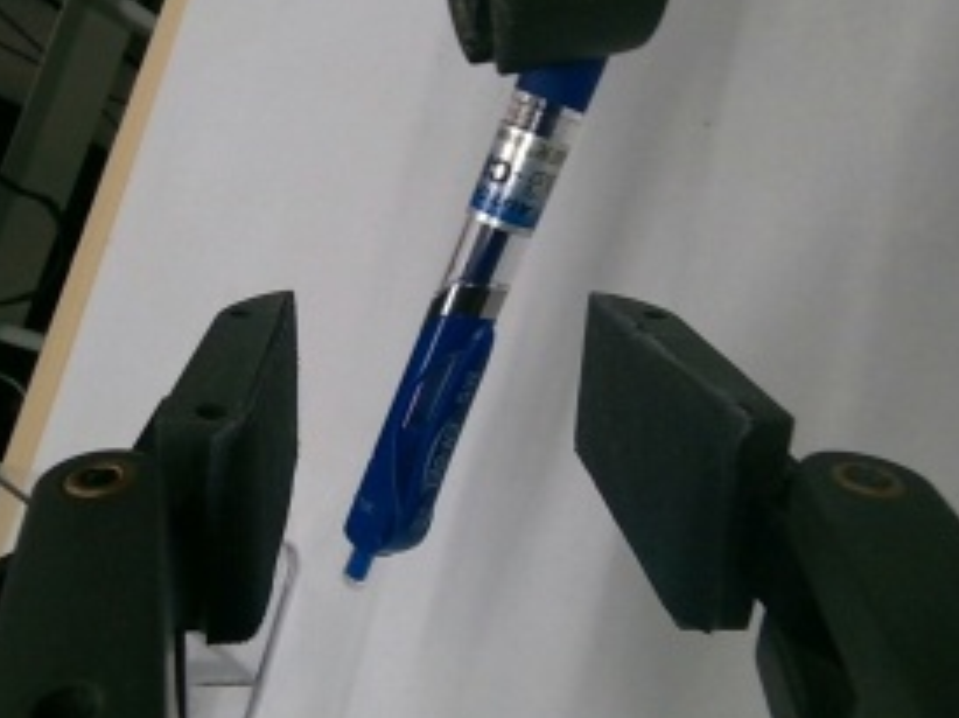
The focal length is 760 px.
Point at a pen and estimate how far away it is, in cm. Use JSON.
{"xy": [390, 516], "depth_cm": 13.9}
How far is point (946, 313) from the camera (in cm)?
14.3
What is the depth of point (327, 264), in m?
0.276
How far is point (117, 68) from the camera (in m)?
1.686
